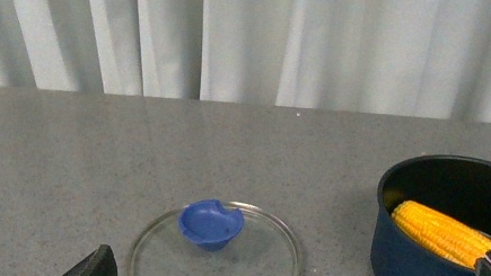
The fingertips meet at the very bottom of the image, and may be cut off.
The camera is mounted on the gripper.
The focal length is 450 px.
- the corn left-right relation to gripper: right
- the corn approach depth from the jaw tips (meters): 0.246
